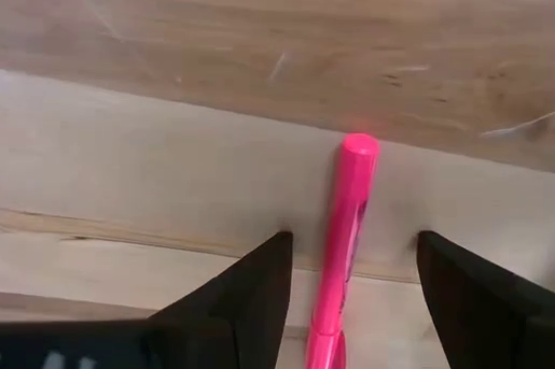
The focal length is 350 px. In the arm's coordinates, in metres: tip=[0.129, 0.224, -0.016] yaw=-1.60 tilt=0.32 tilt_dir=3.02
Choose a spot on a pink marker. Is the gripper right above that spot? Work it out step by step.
Pink marker: at (341, 263)
Spot straight below the gripper: (359, 244)
Error right in the picture ≈ -0.006 m
Error up in the picture ≈ -0.001 m
Picture right, in the arm's axes = (cos(yaw), sin(yaw)) = (cos(-1.60), sin(-1.60)) = (-0.029, -1.000)
Picture up, in the arm's axes = (-sin(yaw), cos(yaw)) = (1.000, -0.029)
Move = error right × picture right + error up × picture up = -0.006 × (-0.029, -1.000) + (-0.001) × (1.000, -0.029) = (-0.001, 0.006) m
New position = tip + move = (0.129, 0.224) + (-0.001, 0.006) = (0.128, 0.230) m
Distance to move = √((-0.001)² + 0.006²) = 0.006 m
Lined up (within 0.02 m)? 0.006 < 0.02, so yes
